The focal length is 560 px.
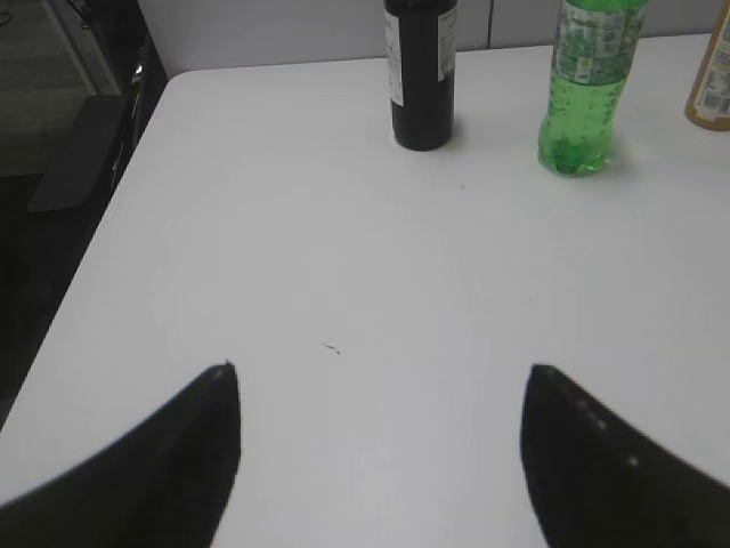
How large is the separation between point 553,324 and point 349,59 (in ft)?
1.389

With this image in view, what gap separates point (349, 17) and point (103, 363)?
44.9 centimetres

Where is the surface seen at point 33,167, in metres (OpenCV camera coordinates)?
(-1.068, -0.286, 1.802)

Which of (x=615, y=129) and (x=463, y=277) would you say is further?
(x=615, y=129)

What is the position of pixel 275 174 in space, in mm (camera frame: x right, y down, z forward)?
(-90, -80, 539)

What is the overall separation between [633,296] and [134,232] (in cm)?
41.1

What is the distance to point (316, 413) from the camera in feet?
1.210

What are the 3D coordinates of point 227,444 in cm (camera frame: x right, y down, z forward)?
(-2.7, 3.7, 11.0)

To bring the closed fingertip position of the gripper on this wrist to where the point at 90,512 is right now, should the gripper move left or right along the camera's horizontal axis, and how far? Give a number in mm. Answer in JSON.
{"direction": "left", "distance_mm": 35}

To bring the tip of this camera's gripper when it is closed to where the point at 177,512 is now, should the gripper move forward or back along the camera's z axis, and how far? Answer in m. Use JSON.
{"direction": "back", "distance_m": 0.034}

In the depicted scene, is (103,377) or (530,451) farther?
(103,377)

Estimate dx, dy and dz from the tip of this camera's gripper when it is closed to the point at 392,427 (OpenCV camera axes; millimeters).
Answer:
(13, 76, 238)

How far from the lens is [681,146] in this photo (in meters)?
0.516

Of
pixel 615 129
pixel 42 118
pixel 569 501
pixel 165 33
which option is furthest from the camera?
pixel 42 118

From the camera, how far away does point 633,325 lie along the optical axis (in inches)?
15.42

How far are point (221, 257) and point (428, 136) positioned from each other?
8.74 inches

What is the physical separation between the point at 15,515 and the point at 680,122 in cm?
60.6

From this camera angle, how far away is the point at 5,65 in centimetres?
226.5

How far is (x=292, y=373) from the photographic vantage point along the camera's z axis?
0.390 metres

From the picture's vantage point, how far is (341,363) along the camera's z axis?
0.393 m

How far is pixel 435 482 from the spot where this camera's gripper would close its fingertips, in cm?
23.9

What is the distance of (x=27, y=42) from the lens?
7.813 ft

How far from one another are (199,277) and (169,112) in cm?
25.7

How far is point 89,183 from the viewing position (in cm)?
58.5

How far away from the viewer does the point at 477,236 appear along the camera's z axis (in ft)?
1.521

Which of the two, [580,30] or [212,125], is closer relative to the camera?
[580,30]

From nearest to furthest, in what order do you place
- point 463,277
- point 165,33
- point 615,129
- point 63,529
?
point 63,529 → point 463,277 → point 615,129 → point 165,33
